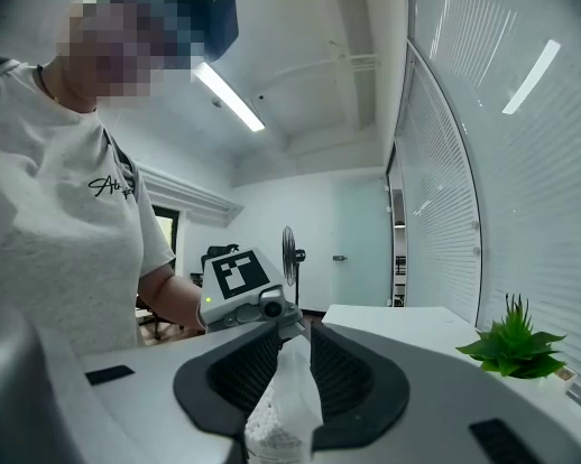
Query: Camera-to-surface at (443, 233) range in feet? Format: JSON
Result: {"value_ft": 2.3}
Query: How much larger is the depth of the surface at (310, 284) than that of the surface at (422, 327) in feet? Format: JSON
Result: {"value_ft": 6.9}
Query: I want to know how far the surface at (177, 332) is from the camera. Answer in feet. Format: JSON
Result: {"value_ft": 5.7}
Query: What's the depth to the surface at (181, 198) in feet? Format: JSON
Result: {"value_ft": 8.2}
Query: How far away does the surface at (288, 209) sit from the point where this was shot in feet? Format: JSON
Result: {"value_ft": 9.4}
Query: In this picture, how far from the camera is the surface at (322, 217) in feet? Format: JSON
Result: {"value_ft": 8.6}
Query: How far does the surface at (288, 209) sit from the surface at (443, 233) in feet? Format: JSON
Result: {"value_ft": 7.7}
